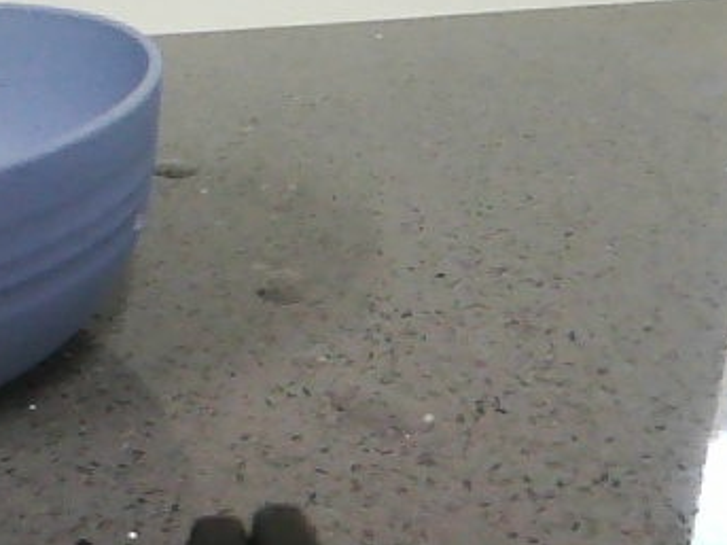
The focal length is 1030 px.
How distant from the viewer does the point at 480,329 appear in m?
0.28

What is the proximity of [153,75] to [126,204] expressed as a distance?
31 mm

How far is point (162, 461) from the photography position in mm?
227

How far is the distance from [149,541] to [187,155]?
21.5cm

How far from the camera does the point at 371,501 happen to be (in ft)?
0.71

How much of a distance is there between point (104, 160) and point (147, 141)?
24 millimetres

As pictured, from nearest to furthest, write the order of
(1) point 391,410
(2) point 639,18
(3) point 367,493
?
(3) point 367,493
(1) point 391,410
(2) point 639,18

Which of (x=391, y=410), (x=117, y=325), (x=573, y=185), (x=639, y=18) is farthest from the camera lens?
(x=639, y=18)

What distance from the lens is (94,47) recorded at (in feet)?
0.97

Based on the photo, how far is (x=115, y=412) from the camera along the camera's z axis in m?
0.24

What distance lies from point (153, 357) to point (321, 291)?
5.5cm

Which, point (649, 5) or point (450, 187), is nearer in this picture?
point (450, 187)

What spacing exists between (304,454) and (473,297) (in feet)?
0.27

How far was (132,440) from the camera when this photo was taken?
23.4cm

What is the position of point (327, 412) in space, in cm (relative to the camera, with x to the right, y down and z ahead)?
(-0.8, 3.3, 24.4)

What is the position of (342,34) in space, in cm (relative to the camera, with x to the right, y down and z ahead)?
(-1.1, -12.0, 53.3)

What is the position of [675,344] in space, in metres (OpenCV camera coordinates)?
(0.078, 0.018, 0.271)

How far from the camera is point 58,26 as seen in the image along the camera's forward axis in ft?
0.99

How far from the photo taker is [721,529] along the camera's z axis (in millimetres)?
211

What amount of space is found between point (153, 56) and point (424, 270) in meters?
0.10

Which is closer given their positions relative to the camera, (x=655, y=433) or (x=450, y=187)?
(x=655, y=433)

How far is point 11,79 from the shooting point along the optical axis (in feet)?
1.00

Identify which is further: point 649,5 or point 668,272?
point 649,5
